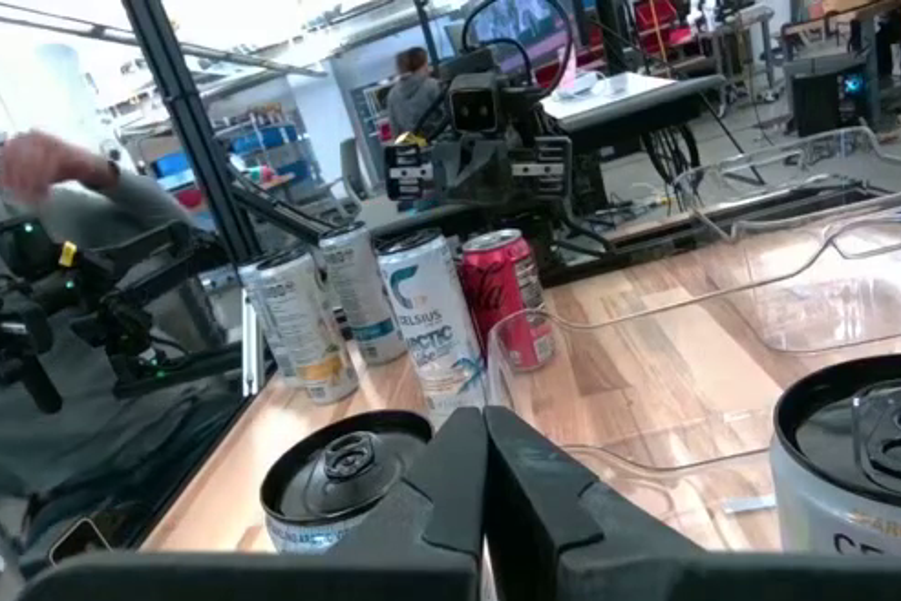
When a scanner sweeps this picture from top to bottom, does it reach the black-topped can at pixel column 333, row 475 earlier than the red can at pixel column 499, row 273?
no
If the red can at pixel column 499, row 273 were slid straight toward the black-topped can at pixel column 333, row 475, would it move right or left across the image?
left
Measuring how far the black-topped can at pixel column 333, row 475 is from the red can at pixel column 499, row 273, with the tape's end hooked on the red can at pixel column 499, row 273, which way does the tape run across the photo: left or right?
left
